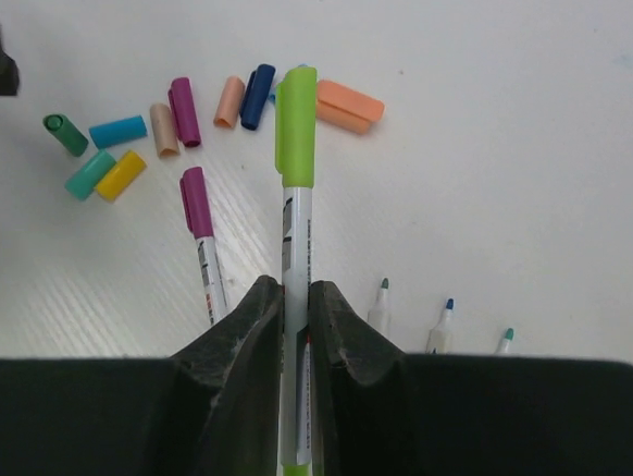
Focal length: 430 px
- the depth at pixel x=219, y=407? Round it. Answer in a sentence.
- The camera is separated from pixel x=219, y=407 by 5 centimetres.
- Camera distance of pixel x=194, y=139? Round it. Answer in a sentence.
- The estimated depth of pixel x=194, y=139 from the camera is 25 centimetres.
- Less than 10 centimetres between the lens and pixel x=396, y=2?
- Nope
